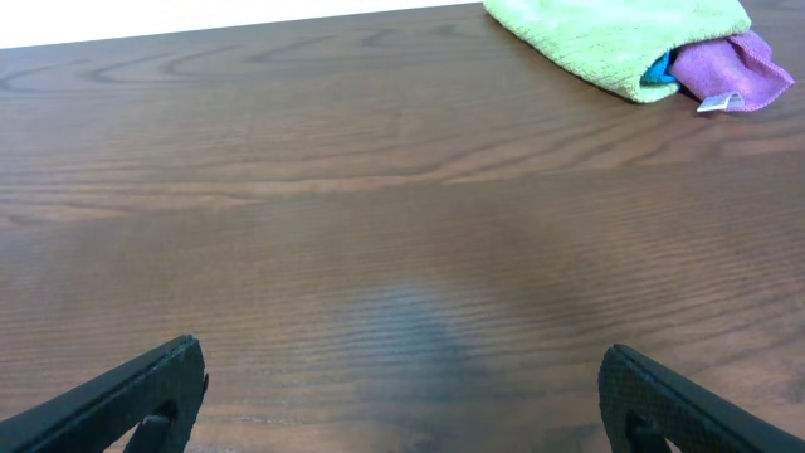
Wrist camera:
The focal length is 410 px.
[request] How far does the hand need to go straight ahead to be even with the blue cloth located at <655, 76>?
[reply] Approx. 0.311 m.
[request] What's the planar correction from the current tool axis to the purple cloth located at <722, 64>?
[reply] Go 0.271 m to the right and 0.052 m up.
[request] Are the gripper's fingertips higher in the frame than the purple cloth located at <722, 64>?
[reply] No.
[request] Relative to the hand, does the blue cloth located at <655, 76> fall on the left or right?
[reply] Should be right.
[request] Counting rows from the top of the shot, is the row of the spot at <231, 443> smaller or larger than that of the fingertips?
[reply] The row number is larger for the spot at <231, 443>.
